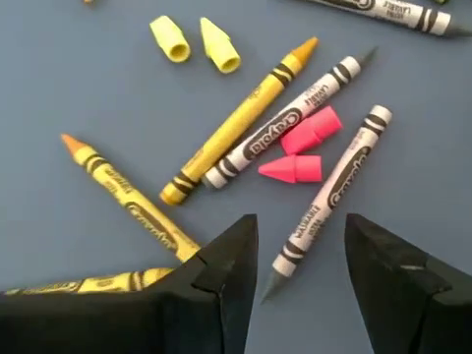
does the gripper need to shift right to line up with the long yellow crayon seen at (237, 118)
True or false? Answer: False
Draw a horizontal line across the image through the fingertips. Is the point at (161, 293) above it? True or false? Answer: False
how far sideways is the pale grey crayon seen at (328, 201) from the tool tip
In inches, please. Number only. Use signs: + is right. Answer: 0.4
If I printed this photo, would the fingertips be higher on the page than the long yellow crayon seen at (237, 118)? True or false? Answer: False
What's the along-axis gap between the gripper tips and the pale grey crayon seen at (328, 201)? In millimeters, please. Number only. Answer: 20
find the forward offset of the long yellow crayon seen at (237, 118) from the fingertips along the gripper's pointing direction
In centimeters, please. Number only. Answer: 3.7
